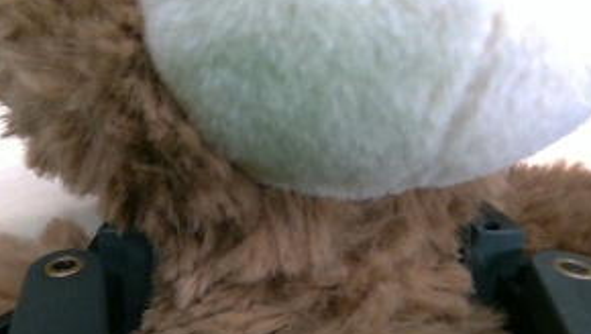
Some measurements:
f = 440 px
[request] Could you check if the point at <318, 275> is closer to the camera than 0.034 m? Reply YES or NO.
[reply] NO.
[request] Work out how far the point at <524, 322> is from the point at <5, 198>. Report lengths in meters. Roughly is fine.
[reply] 0.16
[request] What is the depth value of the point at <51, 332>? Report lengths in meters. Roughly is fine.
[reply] 0.05
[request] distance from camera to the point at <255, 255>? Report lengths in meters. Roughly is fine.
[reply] 0.07
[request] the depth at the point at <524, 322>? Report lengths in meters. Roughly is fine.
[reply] 0.07
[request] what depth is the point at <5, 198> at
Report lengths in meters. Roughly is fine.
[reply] 0.15
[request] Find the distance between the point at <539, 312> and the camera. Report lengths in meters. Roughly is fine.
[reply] 0.07
